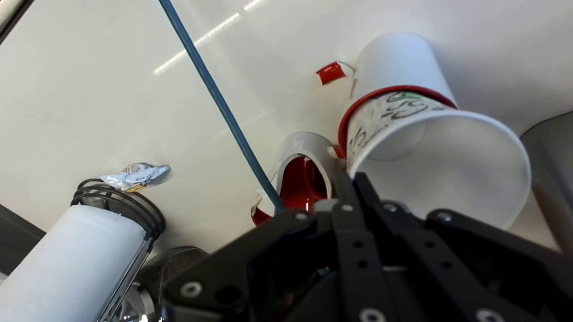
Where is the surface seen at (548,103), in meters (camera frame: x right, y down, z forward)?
(0.252, -0.058, 0.318)

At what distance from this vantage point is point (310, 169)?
38.6cm

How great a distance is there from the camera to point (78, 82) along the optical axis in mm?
423

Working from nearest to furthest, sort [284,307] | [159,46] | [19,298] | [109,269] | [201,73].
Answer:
[284,307] < [201,73] < [159,46] < [19,298] < [109,269]

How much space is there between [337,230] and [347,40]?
0.253 metres

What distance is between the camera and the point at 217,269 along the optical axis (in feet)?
0.305

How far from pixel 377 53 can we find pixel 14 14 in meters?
0.405

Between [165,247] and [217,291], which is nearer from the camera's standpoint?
[217,291]

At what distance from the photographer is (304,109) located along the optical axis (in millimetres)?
380

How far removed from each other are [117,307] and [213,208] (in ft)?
0.718

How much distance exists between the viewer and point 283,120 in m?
0.396

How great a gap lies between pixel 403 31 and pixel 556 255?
24.9 cm

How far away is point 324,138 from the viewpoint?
0.404 metres

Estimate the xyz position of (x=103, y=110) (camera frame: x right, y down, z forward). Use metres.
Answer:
(-0.253, -0.071, 0.448)

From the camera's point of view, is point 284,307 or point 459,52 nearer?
point 284,307

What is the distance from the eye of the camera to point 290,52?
33.4 centimetres

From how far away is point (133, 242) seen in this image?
556 millimetres
